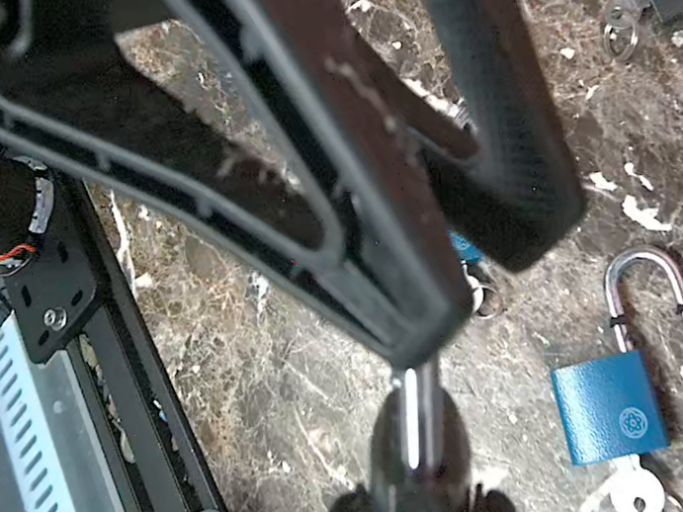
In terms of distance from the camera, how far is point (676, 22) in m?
0.265

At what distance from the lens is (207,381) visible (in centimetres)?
39.1

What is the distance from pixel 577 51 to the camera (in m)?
0.289

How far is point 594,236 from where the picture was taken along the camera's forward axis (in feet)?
0.914

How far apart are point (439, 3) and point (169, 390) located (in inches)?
14.24

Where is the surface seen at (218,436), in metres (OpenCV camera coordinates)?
(-0.062, 0.086, 0.382)

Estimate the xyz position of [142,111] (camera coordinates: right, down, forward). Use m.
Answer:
(-0.025, -0.018, 0.087)

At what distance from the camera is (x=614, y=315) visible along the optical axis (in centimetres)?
26.8

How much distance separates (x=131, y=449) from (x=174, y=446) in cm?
3.5

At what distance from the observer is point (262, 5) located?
0.190ft

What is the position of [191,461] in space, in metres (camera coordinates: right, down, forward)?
(-0.078, 0.099, 0.389)

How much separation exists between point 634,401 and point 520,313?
5.9cm

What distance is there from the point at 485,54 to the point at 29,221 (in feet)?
1.471

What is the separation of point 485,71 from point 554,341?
0.230m

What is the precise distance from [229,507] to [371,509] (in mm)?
304

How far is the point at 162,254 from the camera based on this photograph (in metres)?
0.423

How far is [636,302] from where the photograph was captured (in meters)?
0.267

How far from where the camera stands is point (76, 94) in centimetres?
8.9
